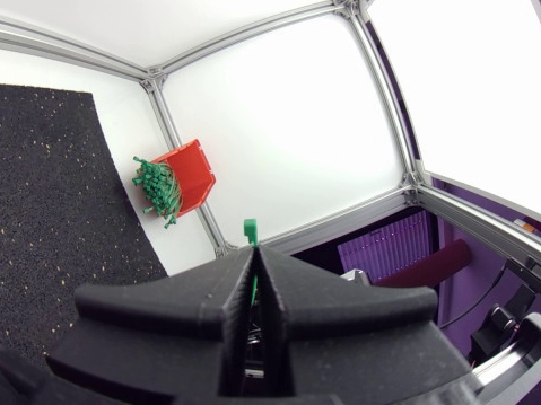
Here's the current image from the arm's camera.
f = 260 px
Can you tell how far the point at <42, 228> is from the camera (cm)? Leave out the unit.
24.0
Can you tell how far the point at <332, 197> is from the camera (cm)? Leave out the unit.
89.2
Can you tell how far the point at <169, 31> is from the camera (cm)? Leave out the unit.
54.1
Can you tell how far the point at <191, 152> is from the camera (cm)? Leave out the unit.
71.6
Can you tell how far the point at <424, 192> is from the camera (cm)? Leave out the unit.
76.1
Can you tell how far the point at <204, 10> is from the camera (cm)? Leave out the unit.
51.5
